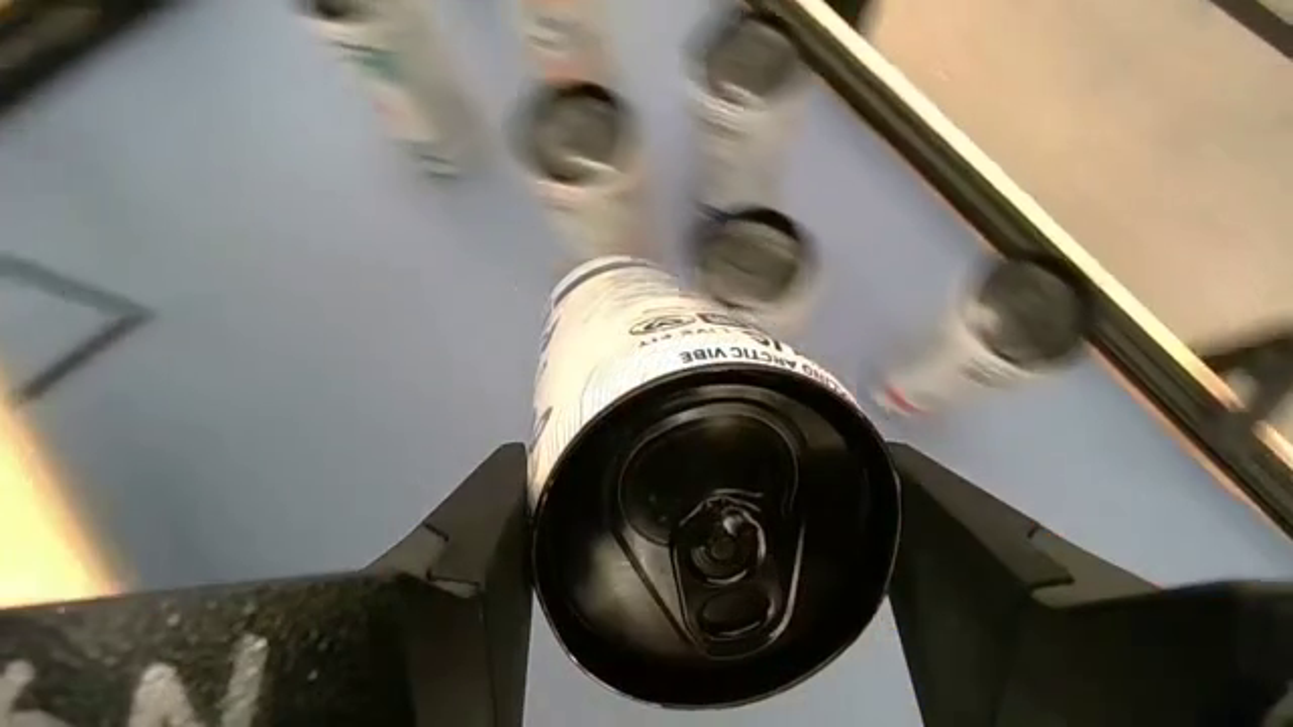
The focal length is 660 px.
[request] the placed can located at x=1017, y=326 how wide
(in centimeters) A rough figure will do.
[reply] approx. 4 cm
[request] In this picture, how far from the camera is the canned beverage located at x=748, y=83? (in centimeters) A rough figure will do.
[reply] approx. 30 cm
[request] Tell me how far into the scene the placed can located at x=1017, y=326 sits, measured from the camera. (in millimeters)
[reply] approx. 275 mm
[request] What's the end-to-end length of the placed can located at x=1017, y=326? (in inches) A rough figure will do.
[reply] approx. 3 in
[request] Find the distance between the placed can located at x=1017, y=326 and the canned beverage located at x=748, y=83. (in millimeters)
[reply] approx. 159 mm
